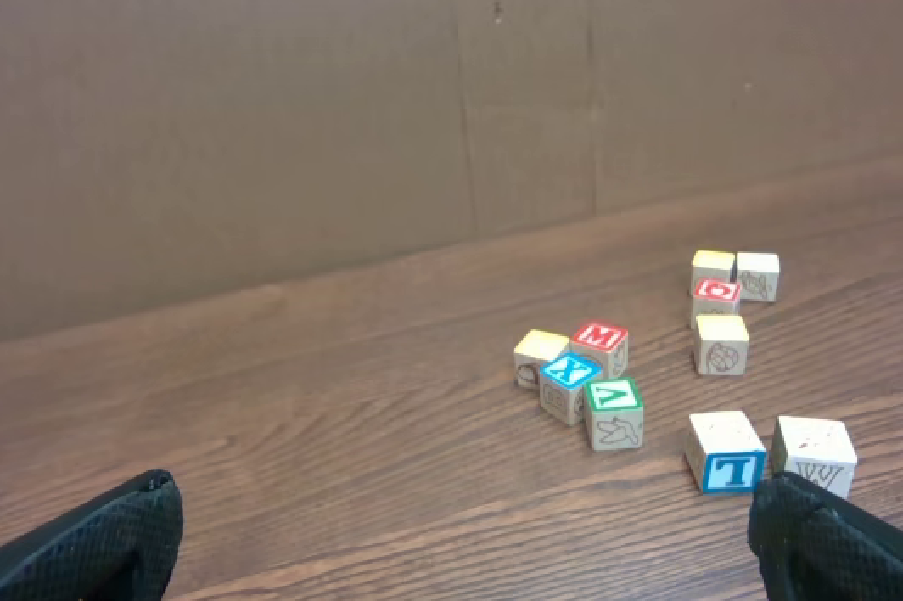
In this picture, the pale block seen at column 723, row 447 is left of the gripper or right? The pale block seen at column 723, row 447? right.
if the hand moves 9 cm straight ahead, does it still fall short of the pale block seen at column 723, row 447 yes
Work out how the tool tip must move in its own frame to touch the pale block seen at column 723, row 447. Move the gripper 13.6 cm right, 11.7 cm down and 15.2 cm forward.
